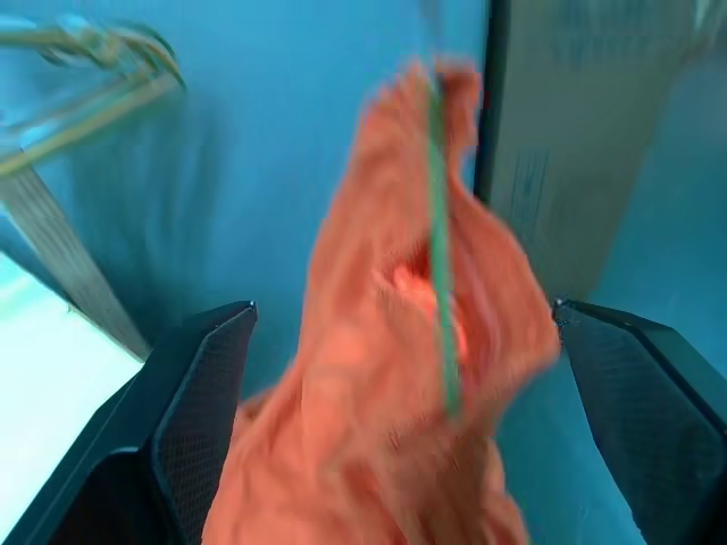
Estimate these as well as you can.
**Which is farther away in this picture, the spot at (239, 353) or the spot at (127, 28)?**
The spot at (127, 28) is deeper.

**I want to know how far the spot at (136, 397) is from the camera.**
Looks like 6.6 centimeters.

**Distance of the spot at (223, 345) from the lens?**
It's 8.5 centimeters away.

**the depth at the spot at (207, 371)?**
Roughly 7.7 centimeters from the viewpoint.

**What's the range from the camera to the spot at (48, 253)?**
Maybe 49.7 centimeters.

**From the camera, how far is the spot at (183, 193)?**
Its depth is about 58.9 centimeters.

